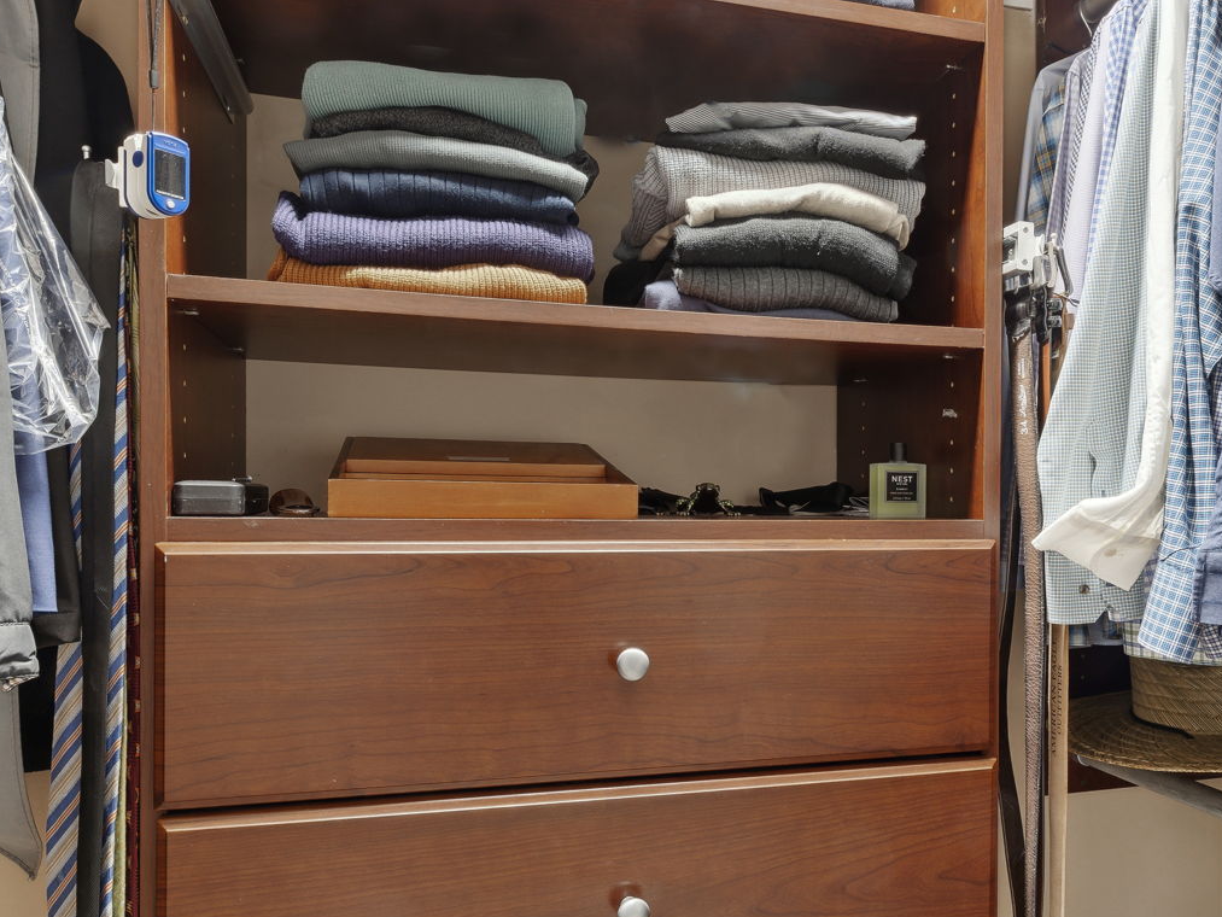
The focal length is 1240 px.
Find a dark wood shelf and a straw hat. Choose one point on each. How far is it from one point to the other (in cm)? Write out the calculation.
Dark wood shelf: pixel (549, 334), depth ≈ 102.5 cm
Straw hat: pixel (1184, 725), depth ≈ 112.6 cm
Difference across the image ≈ 65.2 cm
Depth difference = 112.6 - 102.5 = 10.1 cm
Straight-line distance = sqrt(difference across the image^2 + depth difference^2) = sqrt(65.2^2 + 10.1^2) = 66.0 cm
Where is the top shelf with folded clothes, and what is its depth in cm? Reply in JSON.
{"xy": [549, 21], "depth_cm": 104.7}
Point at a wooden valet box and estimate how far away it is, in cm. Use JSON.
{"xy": [477, 480], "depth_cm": 97.9}
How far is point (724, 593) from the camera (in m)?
0.975
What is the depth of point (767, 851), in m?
0.989
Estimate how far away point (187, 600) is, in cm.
87.2
